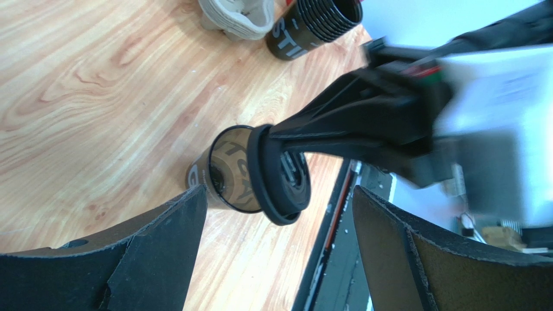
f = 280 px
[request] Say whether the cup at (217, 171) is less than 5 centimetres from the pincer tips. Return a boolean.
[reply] false
